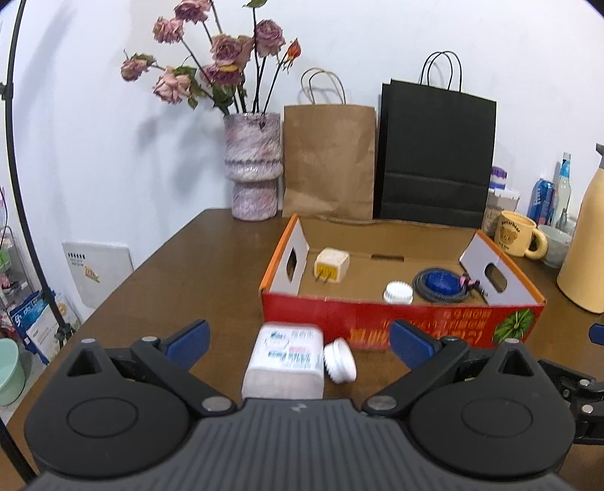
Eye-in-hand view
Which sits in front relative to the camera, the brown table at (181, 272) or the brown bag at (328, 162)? brown table
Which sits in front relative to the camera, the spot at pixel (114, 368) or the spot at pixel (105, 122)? spot at pixel (114, 368)
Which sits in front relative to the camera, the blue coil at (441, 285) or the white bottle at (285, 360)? white bottle
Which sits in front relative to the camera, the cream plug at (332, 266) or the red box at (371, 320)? red box
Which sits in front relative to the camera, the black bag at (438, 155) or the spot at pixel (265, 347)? spot at pixel (265, 347)
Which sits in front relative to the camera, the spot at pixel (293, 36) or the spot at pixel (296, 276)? spot at pixel (296, 276)
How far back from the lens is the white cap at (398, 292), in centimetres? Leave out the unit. 35.5
